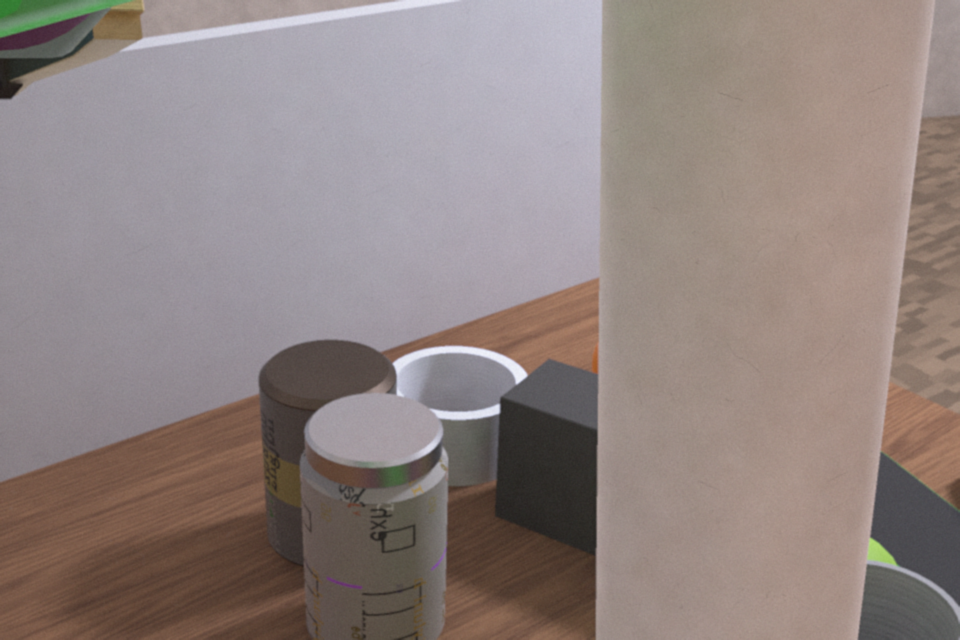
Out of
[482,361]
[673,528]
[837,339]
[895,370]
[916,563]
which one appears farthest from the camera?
[895,370]

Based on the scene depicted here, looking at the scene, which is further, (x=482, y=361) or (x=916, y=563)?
(x=482, y=361)

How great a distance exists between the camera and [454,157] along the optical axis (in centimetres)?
89.3

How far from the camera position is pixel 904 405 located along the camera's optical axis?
870mm

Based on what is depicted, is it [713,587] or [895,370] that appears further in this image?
[895,370]

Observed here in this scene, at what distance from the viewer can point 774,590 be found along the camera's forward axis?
0.345 m

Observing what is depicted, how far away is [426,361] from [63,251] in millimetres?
236

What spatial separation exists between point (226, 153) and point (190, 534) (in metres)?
0.234

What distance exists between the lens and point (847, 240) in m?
0.304

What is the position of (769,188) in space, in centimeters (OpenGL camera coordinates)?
(6.9, 3.1, -29.5)

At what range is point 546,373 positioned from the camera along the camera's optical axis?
726mm

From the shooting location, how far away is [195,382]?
820 mm

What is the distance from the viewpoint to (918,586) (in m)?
0.533

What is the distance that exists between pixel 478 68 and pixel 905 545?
0.425 meters

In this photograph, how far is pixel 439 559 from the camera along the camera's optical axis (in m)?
0.612

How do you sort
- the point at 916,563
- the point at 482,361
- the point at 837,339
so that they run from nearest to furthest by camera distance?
the point at 837,339 → the point at 916,563 → the point at 482,361

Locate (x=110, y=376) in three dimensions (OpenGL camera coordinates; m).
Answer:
(-0.231, -0.035, -0.777)

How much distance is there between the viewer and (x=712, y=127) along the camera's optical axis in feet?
0.963

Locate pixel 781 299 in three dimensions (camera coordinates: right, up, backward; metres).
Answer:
(0.075, 0.005, -0.307)

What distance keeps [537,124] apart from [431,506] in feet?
1.386

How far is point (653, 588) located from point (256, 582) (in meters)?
0.370

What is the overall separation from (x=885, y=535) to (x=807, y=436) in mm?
432

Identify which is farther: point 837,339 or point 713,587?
point 713,587
